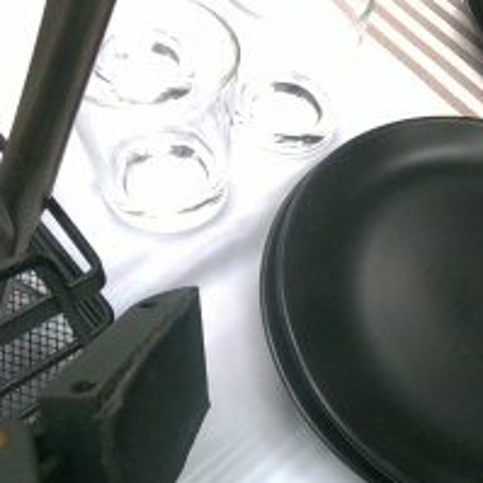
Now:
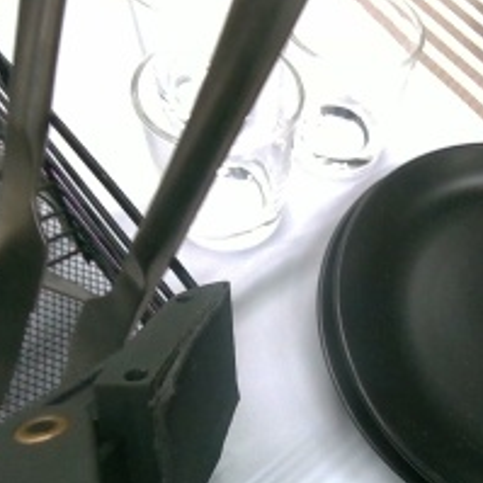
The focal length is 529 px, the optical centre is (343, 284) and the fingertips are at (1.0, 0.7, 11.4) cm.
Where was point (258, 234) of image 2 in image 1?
[200, 214]
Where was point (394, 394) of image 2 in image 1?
[344, 378]
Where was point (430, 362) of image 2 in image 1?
[385, 344]
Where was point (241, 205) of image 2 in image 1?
[183, 184]
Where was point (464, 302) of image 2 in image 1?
[421, 281]
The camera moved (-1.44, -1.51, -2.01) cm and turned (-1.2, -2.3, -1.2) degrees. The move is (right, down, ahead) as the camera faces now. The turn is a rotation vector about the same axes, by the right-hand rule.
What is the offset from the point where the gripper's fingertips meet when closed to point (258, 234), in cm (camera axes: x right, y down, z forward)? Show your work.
Match in image 1: (200, 214)
Lens distortion: small
Corrected for the turn = (200, 214) rotated by (1.2, 2.3, 1.2) degrees = (224, 201)
Disparity in x = 224 - 258 = -34 px
Pixels from centre = 224 - 343 = -119 px
Depth = (focal length * move right - pixels from centre * move ahead) / disparity = (529 * (-1.44) - (-119) * (-2.01)) / (-34) = (-761.76 - 239.19) / (-34) = -1000.95 / (-34) = 29.4 cm
Right of the camera = (x - centre x) * depth / focal length = (258 - 343) * 29.4 / 529 = -4.7 cm
Down from the camera = (y - centre y) * depth / focal length = (234 - 284) * 29.4 / 529 = -2.8 cm
From the fingertips = (right, down, depth) - fingertips = (-4.7, -2.8, 29.4) - (1.0, 0.7, 11.4) = (-5.7, -3.5, 18.0) cm
Would the fingertips close on that exact spot? no
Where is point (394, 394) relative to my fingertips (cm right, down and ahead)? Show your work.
Match in image 1: (344, 378)
Lens distortion: small
Corrected for the turn = (344, 378) rotated by (1.2, 2.3, 1.2) degrees = (363, 367)
Disparity in x = 363 - 394 = -31 px
Pixels from centre = 363 - 343 = 20 px
Depth = (focal length * move right - pixels from centre * move ahead) / disparity = (529 * (-1.44) - 20 * (-2.01)) / (-31) = (-761.76 - (-40.2)) / (-31) = -721.56 / (-31) = 23.3 cm
Right of the camera = (x - centre x) * depth / focal length = (394 - 343) * 23.3 / 529 = 2.2 cm
Down from the camera = (y - centre y) * depth / focal length = (394 - 284) * 23.3 / 529 = 4.8 cm
From the fingertips = (right, down, depth) - fingertips = (2.2, 4.8, 23.3) - (1.0, 0.7, 11.4) = (1.2, 4.1, 11.9) cm
Would the fingertips close on that exact spot? no
